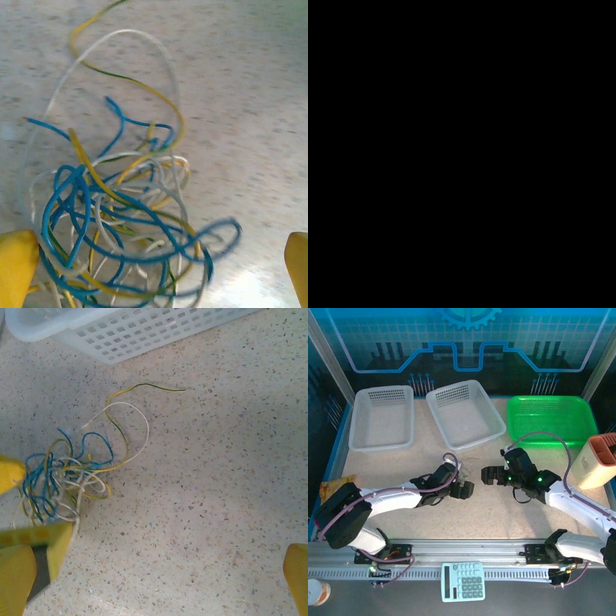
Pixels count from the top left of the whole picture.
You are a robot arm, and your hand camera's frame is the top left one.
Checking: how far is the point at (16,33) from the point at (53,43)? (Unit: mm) I get 21mm.
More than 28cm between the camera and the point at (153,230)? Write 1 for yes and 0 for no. 0
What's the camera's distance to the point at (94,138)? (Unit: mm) 144mm.
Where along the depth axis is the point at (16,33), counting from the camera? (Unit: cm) It's about 14.8cm away.
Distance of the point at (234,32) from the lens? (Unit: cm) 18.2cm or so.
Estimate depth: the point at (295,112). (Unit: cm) It's 17.8cm away.
